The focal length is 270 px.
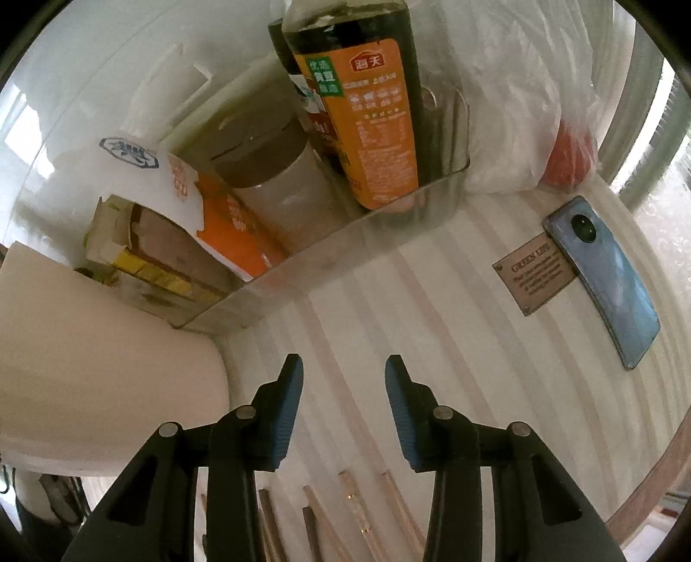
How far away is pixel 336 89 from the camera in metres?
0.104

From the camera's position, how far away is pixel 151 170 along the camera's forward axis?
10.4 centimetres

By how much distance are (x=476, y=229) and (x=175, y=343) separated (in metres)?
0.261

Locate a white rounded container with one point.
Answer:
[87, 368]

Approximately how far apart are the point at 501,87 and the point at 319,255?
0.161 metres

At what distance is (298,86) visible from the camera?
156mm

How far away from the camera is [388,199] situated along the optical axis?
18.0 cm

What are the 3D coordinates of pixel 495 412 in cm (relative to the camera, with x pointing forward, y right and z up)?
(15.3, 10.4, -8.5)

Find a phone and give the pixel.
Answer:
(605,277)

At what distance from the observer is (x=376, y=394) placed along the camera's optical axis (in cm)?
18.0

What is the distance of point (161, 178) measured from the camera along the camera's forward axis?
109 millimetres

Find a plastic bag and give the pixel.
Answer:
[518,108]

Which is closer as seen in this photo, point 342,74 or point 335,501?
point 342,74

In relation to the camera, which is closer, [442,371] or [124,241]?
[124,241]

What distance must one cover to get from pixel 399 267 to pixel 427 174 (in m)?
0.078

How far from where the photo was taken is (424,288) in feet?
0.658

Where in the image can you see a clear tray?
(346, 234)

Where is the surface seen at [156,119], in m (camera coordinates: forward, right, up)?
(0.134, -0.152, 0.136)

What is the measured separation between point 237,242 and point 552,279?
244mm

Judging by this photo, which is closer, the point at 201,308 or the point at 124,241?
the point at 124,241

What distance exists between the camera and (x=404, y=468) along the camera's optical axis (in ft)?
0.506
